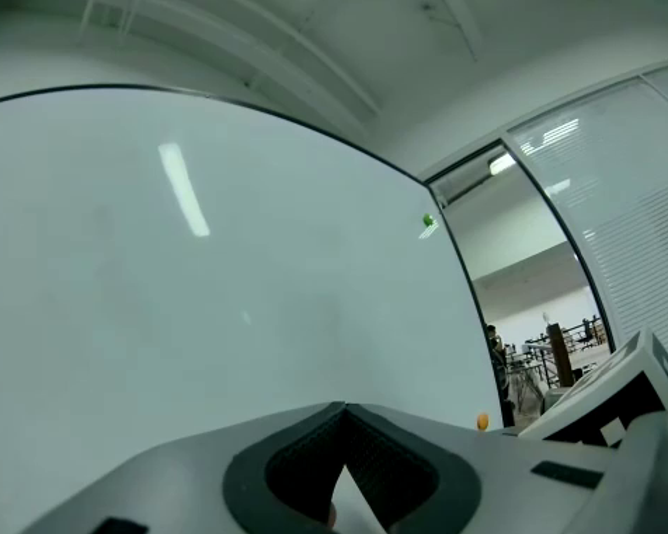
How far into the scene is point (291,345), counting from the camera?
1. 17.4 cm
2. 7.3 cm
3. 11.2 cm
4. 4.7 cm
1.
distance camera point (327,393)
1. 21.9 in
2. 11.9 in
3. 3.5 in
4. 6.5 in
4.
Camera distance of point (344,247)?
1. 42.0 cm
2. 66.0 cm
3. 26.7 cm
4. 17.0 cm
3.
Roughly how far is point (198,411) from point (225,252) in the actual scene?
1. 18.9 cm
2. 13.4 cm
2.
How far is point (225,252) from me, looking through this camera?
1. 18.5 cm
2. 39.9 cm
1.
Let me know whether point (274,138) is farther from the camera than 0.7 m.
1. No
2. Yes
1.
